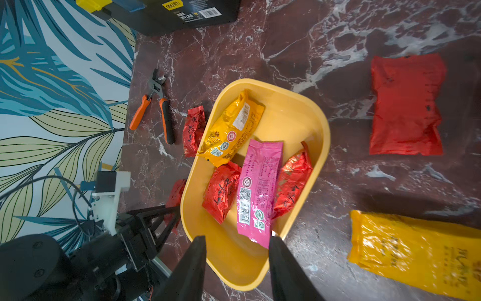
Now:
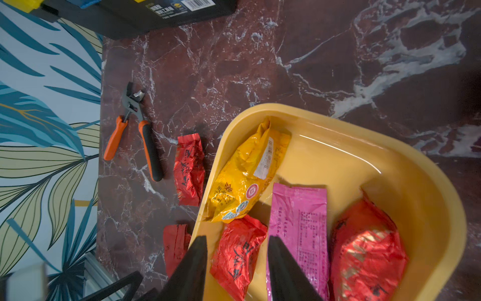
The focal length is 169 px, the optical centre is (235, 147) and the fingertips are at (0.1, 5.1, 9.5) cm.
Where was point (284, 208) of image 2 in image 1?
[254, 154]
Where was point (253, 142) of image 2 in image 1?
[235, 105]
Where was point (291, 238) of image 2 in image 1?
[255, 171]
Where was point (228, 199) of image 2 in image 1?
[216, 141]
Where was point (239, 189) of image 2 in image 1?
[223, 133]
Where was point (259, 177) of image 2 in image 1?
[237, 128]
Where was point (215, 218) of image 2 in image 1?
[206, 152]
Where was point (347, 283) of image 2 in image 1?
[280, 187]
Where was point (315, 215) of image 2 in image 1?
[273, 158]
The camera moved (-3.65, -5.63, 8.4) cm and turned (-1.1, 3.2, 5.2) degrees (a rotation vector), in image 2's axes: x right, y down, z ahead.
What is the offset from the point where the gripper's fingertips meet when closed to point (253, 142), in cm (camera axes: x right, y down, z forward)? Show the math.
Same point in image 1: (235, 105)
Lens distortion: small, but non-square pixels can throw off triangulation
Depth by eye ≈ 15.7 cm
Right of the camera = (x - centre x) · depth / focal length = (253 - 235) · 15.7 / 169 = 1.7 cm
Down from the camera = (y - centre y) · depth / focal length = (142 - 147) · 15.7 / 169 = -0.5 cm
From the fingertips = (right, down, depth) - fingertips = (1.7, -0.5, 15.7) - (0.1, 5.1, 9.5) = (1.6, -5.6, 6.2) cm
Would closing now pinch that exact spot? no
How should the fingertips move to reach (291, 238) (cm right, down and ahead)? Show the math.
Same point in image 1: (255, 171)
Lens distortion: small
Without the rotation = (255, 171) rotated by (1.1, -3.2, -5.2) degrees = (247, 166)
Parallax in y = 166 - 238 = -72 px
Pixels from centre = 166 - 147 = 19 px
Depth = (focal length · move down - pixels from centre · move ahead) / parallax = (169 · (-5.63) - 19 · 8.4) / (-72) = (-951.47 - 159.6) / (-72) = -1111.07 / (-72) = 15.4 cm
Right of the camera ≈ 5.1 cm
Down from the camera ≈ 7.7 cm
From the fingertips = (right, down, depth) - fingertips = (5.1, 7.7, 15.4) - (0.1, 5.1, 9.5) = (5.0, 2.6, 5.9) cm
Would closing now pinch that exact spot? no
